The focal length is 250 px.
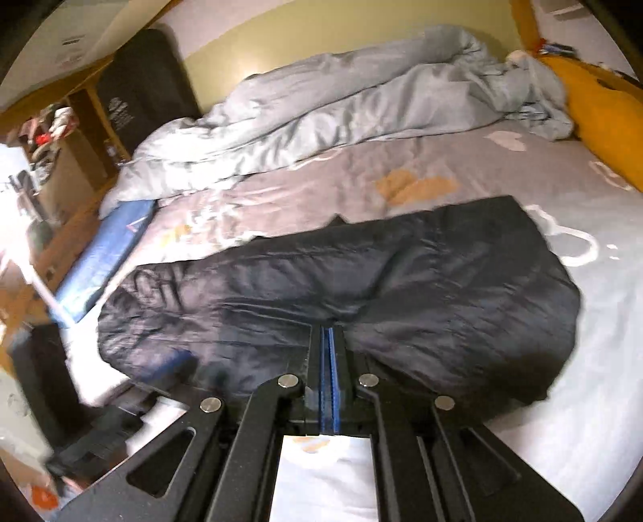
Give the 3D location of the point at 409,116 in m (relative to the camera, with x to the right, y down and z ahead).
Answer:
(0.218, -0.370, 0.492)

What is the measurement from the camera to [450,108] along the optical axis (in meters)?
0.45

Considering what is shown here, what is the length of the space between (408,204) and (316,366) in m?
0.32

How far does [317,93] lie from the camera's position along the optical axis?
1.685ft

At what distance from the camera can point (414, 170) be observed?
40.8 cm

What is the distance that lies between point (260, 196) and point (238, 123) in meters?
0.25

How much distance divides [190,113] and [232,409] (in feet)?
3.91

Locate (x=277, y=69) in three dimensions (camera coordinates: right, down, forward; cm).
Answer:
(-12.5, -58.9, 55.2)

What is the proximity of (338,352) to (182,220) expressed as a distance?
70.5 cm

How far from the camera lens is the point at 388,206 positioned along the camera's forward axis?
0.36 meters

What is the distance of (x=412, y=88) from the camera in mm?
463

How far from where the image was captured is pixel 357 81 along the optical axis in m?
0.50

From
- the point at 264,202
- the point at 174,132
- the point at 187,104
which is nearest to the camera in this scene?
the point at 264,202

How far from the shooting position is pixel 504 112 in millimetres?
448

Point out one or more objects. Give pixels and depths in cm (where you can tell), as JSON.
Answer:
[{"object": "orange pillow", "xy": [603, 117]}, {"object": "pale blue duvet", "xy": [342, 109], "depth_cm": 51.9}, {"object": "grey printed sheet", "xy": [442, 169], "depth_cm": 38.2}]

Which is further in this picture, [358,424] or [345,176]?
[345,176]

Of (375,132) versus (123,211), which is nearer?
(375,132)

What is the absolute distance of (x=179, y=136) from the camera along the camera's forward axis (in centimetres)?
62.5
